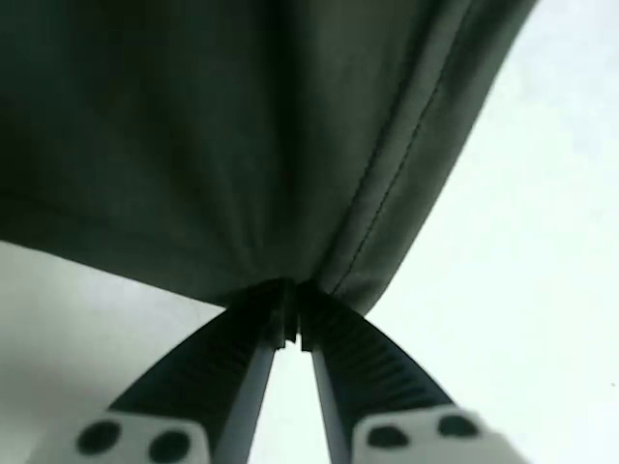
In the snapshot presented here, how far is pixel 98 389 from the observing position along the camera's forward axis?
0.474 feet

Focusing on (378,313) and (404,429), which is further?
(378,313)

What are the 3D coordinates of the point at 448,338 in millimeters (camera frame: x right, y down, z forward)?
(41, 34, 139)

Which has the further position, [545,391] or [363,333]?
[545,391]

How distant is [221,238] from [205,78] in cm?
4.5

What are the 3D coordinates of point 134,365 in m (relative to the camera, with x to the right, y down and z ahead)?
(-0.060, 0.043, 0.141)

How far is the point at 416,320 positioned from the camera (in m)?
0.14

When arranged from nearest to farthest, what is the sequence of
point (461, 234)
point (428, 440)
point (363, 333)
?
point (428, 440) < point (363, 333) < point (461, 234)

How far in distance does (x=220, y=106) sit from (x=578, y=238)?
10.9 centimetres

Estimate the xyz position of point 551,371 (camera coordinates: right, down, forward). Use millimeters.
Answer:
(76, 46, 143)

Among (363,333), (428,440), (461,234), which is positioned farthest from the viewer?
(461,234)

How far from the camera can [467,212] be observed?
125mm

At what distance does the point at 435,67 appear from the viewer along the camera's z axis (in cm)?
11.2

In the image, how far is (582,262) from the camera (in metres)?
0.13

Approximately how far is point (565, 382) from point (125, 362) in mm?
144

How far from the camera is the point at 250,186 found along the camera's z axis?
12.6 cm

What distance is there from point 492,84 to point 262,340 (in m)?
0.09

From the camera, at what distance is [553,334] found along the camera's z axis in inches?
5.46

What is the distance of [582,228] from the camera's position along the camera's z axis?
0.416ft

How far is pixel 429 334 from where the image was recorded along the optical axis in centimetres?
13.9

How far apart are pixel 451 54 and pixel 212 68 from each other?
6.1cm

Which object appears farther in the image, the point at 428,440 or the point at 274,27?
the point at 274,27

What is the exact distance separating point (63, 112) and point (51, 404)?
0.10 meters
